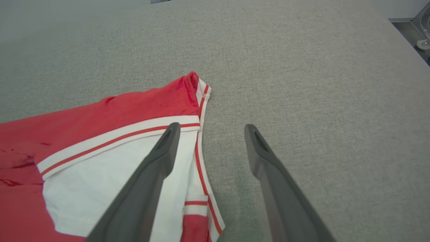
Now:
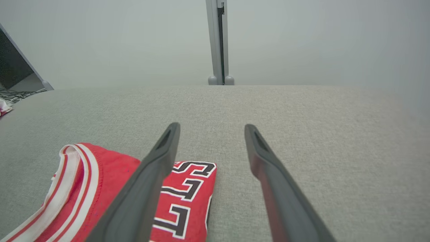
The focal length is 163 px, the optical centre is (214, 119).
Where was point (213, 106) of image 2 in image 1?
[140, 29]
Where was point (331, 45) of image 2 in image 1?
out of view
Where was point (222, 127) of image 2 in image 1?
[149, 51]
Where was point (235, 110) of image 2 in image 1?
[165, 29]
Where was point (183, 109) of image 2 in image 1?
[106, 40]
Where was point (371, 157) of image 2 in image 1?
[304, 53]
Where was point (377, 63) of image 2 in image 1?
out of view
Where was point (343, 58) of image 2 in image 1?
out of view
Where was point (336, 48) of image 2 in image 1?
out of view
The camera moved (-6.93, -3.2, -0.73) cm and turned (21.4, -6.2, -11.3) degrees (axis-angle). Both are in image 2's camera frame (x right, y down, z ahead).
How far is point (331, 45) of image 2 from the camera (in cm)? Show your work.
In image 1: out of view, so can't triangulate
Depth ≈ 52.9 cm
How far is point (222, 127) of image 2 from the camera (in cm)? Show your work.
In image 1: (149, 51)
Lens distortion: small
With the camera's turn undone = (149, 51) rotated by (-21.4, 6.2, 11.3) degrees = (180, 108)
Disparity in x = 180 − 222 = -42 px
Pixels from centre = 180 − 214 = -34 px
Depth = (focal length × move right − pixels from centre × move ahead) / disparity = (163 × (-6.93) − (-34) × (-0.73)) / (-42) = (-1129.59 − 24.82) / (-42) = -1154.41 / (-42) = 27.5 cm
